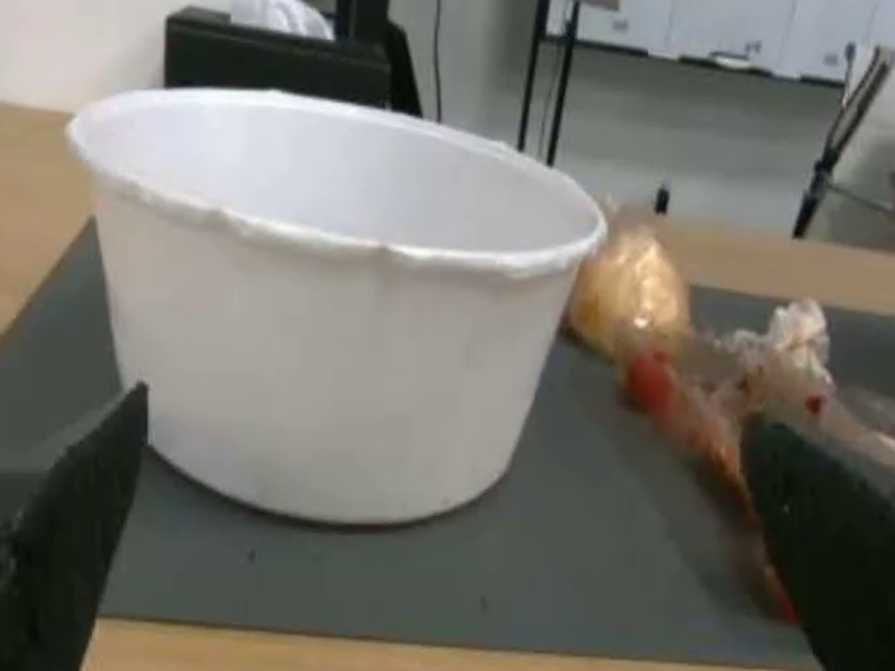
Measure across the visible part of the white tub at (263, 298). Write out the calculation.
Physical span: about 17.8 cm
Edge pixels: (104, 267), (544, 355)
Span in pixels = sqrt((544 - 104)^2 + (355 - 267)^2) = 449 px
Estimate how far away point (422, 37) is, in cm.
293.3
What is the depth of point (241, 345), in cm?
27.2
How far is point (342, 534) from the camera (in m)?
0.307
